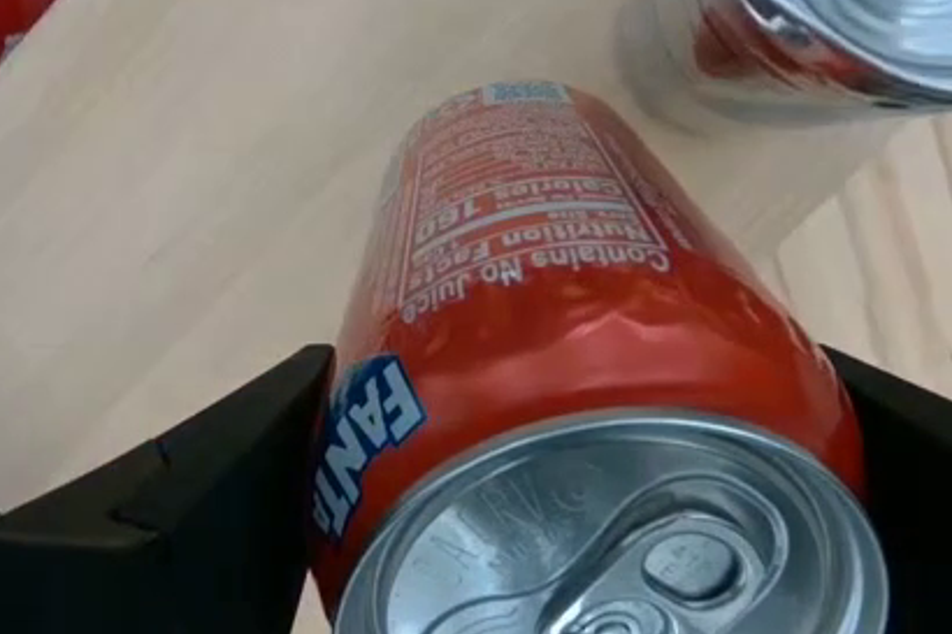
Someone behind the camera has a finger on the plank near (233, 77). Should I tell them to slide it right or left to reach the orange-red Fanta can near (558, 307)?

Right.

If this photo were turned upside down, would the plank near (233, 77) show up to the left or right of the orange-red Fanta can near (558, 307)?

Right.

